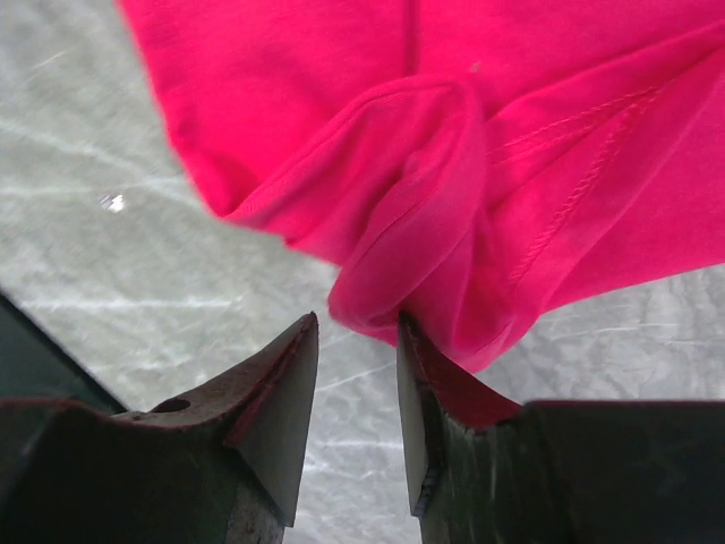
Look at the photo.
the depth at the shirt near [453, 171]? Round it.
12 cm
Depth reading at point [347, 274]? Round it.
14 cm
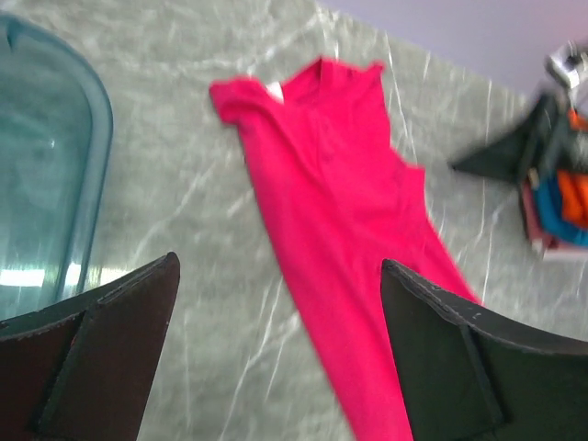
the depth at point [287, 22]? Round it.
48 cm
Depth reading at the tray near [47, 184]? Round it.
31 cm
